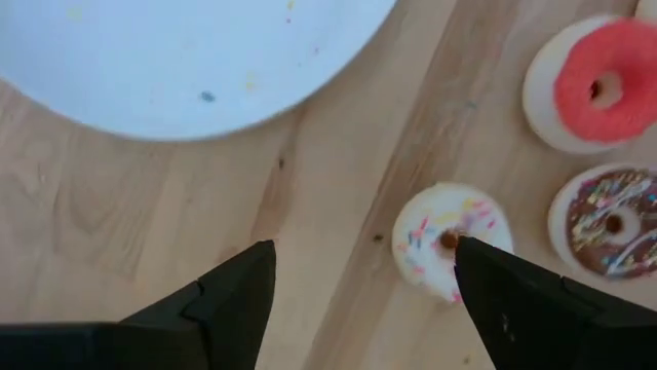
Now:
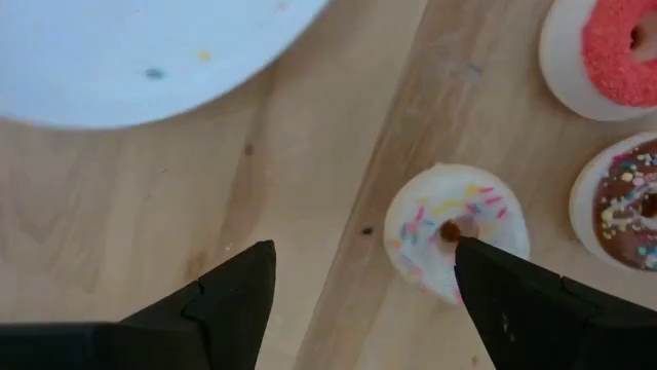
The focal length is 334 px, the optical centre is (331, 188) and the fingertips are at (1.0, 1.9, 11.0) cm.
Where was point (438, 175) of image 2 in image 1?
[440, 191]
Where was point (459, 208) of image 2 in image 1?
[456, 218]
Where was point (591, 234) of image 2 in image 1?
[565, 246]
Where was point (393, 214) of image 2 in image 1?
[400, 224]
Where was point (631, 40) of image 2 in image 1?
[592, 92]
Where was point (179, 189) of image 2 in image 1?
[218, 195]
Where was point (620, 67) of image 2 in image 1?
[584, 112]
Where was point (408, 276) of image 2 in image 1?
[412, 277]
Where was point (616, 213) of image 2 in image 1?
[584, 229]
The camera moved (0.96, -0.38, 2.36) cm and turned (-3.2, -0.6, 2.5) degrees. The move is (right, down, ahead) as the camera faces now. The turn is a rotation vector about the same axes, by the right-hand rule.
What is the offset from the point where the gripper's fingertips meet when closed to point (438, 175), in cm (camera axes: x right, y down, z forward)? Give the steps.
Same point in image 1: (440, 191)
Lens distortion: small
With the camera's turn undone = (440, 191) rotated by (3.2, 0.6, -2.5) degrees = (444, 167)
Parallax in y = 167 - 175 = -8 px, too small to triangulate
Depth: about 12.1 cm
Right of the camera = (x - centre x) * depth / focal length = (438 - 331) * 12.1 / 334 = 3.9 cm
Down from the camera = (y - centre y) * depth / focal length = (175 - 188) * 12.1 / 334 = -0.5 cm
From the fingertips = (right, down, depth) - fingertips = (3.9, -0.5, 12.1) - (1.0, 1.9, 11.0) = (2.9, -2.4, 1.1) cm
Would the fingertips close on that exact spot? no
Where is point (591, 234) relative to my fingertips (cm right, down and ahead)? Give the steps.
Same point in image 1: (565, 246)
Lens distortion: small
With the camera's turn undone = (565, 246) rotated by (3.2, 0.6, -2.5) degrees = (570, 217)
Parallax in x = 570 - 591 = -21 px
Pixels from centre = 570 - 331 = 239 px
Depth = (focal length * move right - pixels from centre * move ahead) / parallax = (334 * 0.96 - 239 * 2.36) / (-21) = (320.64 - 564.04) / (-21) = -243.4 / (-21) = 11.6 cm
Right of the camera: about 9.2 cm
Down from the camera: about 1.6 cm
From the fingertips = (right, down, depth) - fingertips = (9.2, 1.6, 11.6) - (1.0, 1.9, 11.0) = (8.2, -0.3, 0.6) cm
Would the fingertips close on that exact spot? no
